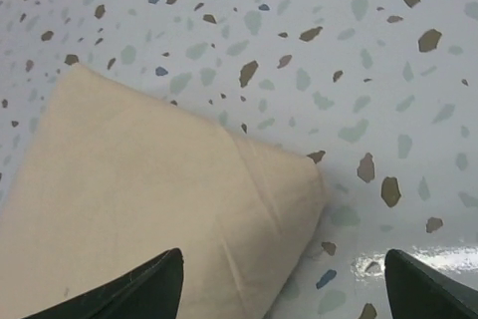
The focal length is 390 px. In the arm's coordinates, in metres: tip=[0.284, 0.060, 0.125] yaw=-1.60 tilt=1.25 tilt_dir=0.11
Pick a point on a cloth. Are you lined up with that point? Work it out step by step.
Cloth: pixel (126, 178)
Going straight down, the gripper lands at: (349, 296)
Gap right in the picture ≈ -0.115 m
Gap up in the picture ≈ 0.066 m
Picture right, in the arm's axes = (cos(yaw), sin(yaw)) = (cos(-1.60), sin(-1.60)) = (-0.029, -1.000)
Picture up, in the arm's axes = (-sin(yaw), cos(yaw)) = (1.000, -0.029)
Move = gap right × picture right + gap up × picture up = -0.115 × (-0.029, -1.000) + 0.066 × (1.000, -0.029) = (0.069, 0.113) m
Goal = tip + move = (0.284, 0.060) + (0.069, 0.113) = (0.353, 0.173) m
Length of the move = √(0.069² + 0.113²) = 0.132 m
Lined up (within 0.02 m)? 0.132 ≥ 0.02, so no
